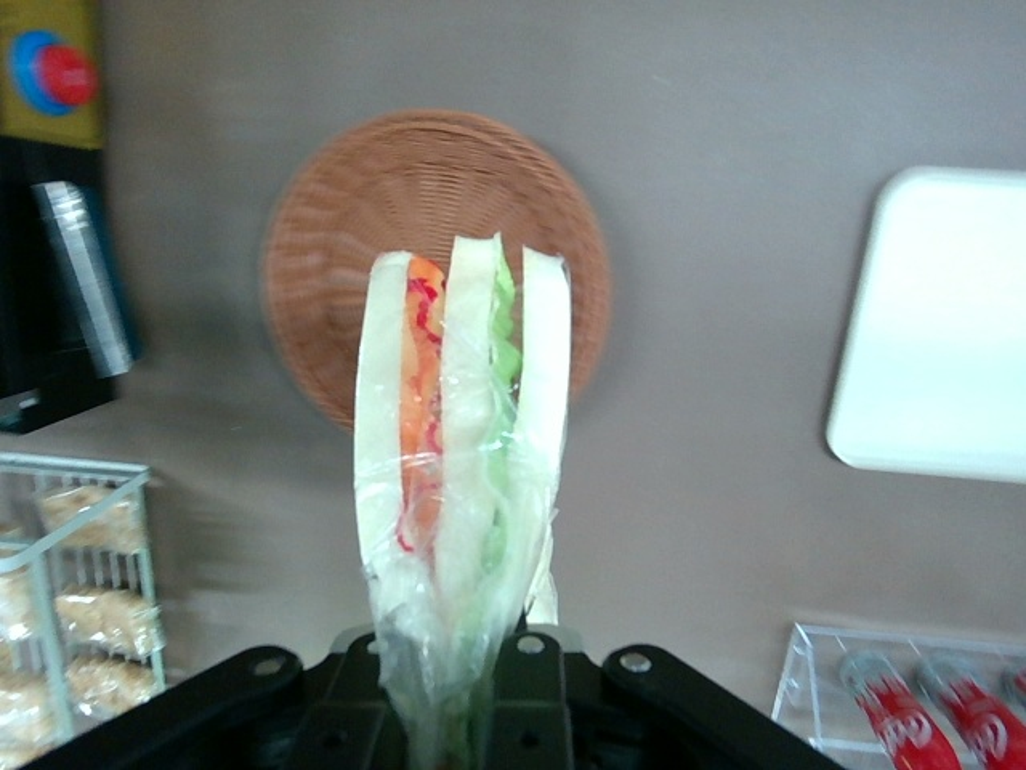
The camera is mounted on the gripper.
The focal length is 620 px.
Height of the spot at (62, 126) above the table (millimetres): 58
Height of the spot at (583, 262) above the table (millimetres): 46
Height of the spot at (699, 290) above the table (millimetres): 0
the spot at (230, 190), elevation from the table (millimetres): 0
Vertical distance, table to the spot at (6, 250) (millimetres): 129
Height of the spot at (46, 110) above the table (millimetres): 73
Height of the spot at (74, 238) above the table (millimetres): 102
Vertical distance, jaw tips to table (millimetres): 433
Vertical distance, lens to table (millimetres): 572
